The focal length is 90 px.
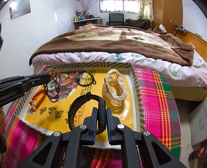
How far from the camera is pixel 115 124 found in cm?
7.9

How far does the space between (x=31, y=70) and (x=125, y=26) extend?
1.914 metres

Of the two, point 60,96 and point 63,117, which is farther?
point 60,96

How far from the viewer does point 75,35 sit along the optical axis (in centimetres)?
72.2

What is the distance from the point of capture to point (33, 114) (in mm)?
167

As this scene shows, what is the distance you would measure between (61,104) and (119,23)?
256.3 centimetres

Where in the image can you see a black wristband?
(80,106)

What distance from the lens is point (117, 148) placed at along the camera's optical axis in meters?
0.099

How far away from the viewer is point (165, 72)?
39.9 centimetres

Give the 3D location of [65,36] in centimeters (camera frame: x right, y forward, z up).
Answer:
(-41.6, 78.4, 54.8)

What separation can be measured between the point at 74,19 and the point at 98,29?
5.223 feet

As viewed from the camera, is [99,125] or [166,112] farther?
[166,112]

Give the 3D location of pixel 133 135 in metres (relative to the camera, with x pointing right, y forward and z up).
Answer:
(0.026, 0.060, -0.044)

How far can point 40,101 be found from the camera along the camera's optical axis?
0.193 m

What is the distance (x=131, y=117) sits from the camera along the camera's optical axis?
166 mm

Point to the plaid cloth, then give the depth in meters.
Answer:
(156, 95), 0.201 meters

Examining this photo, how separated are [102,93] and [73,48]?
0.504 meters

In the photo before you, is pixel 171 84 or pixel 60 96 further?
pixel 171 84

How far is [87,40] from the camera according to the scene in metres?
0.699
